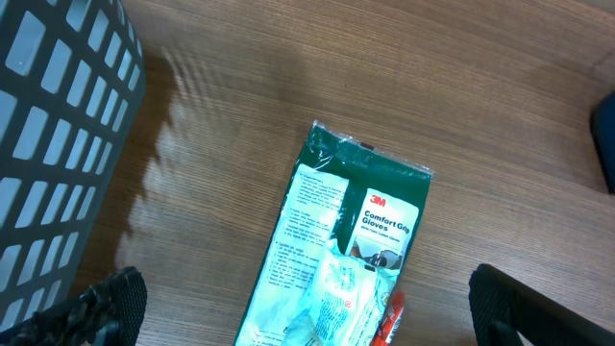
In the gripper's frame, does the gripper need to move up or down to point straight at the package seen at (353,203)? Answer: down
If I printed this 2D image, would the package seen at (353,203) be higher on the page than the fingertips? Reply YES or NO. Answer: YES
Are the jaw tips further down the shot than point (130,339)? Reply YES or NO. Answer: NO
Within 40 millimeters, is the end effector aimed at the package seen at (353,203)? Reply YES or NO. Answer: NO
